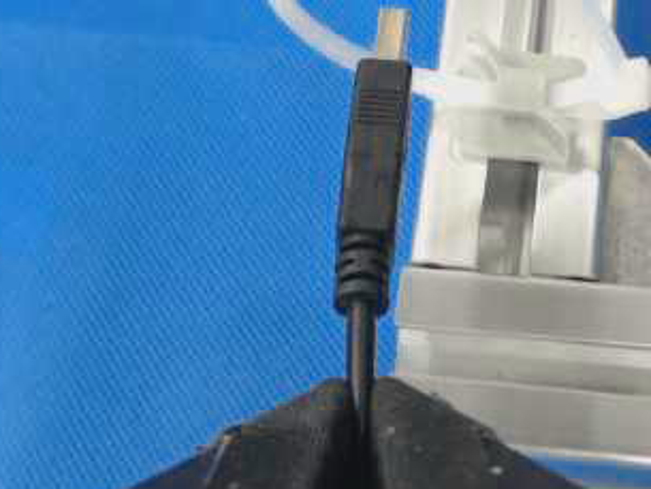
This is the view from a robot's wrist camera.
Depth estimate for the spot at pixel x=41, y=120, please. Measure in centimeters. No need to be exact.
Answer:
About 27 cm.
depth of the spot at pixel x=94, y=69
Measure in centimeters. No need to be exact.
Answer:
About 28 cm.
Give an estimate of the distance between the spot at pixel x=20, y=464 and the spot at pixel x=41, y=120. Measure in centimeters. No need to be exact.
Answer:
About 7 cm.
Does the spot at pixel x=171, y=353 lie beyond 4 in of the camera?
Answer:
Yes.
